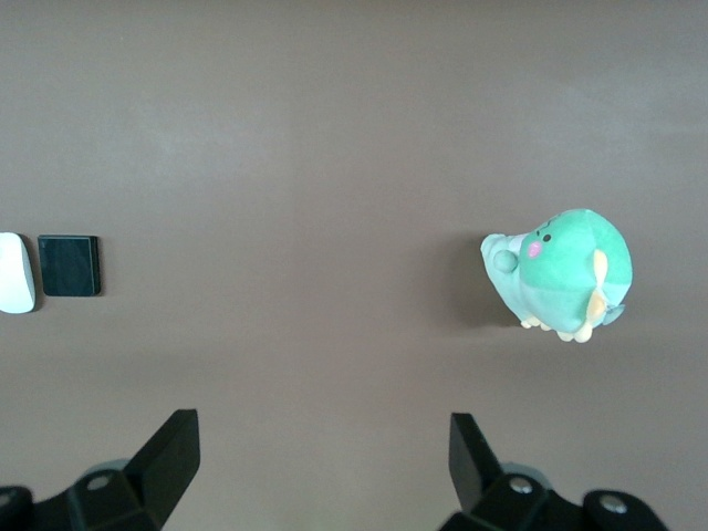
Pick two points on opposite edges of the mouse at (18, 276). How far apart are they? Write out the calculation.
Actual span: about 11.2 cm
Edges: (18, 235), (18, 313)
Span in pixels = 313 - 235 = 78 px
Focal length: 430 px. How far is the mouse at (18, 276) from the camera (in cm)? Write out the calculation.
Depth = focal length * actual span / span in pixels = 430 * 11.2 / 78 = 61.7 cm
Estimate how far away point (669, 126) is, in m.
0.550
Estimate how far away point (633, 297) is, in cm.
58.6
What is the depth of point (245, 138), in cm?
56.5
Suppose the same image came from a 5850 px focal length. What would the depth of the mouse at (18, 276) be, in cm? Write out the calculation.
Depth = focal length * actual span / span in pixels = 5850 * 11.2 / 78 = 840.0 cm
